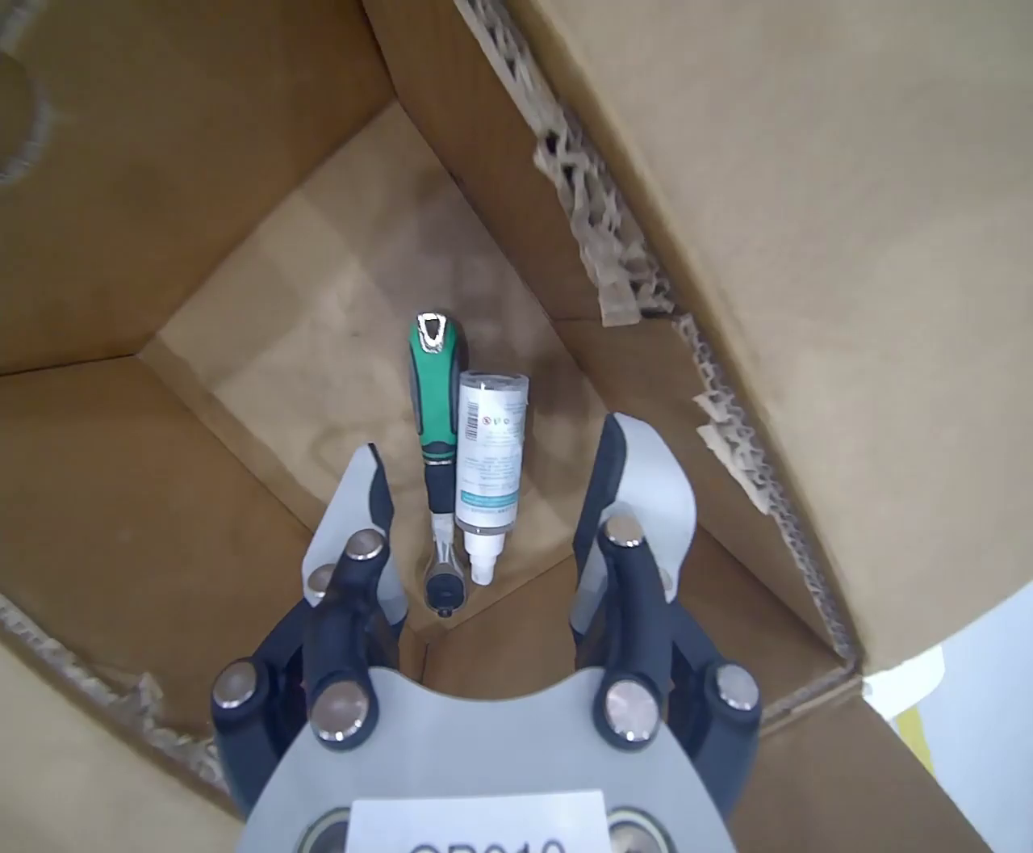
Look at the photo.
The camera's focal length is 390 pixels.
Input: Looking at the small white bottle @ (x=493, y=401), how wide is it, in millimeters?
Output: approximately 35 millimeters
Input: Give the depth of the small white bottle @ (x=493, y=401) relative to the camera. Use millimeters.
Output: approximately 200 millimeters
